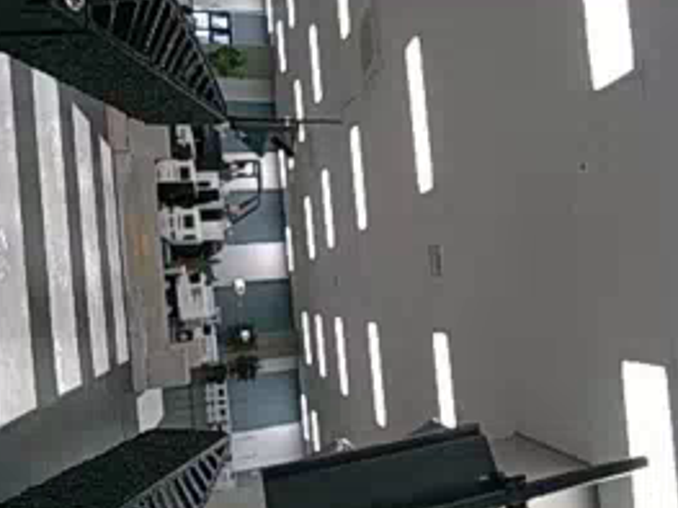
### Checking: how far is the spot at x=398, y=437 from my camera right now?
601 cm

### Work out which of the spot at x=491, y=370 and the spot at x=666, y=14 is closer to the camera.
The spot at x=666, y=14

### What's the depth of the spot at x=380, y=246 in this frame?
626 cm

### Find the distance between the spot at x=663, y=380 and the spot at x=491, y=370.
166 cm

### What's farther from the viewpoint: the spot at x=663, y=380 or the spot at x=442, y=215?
The spot at x=442, y=215

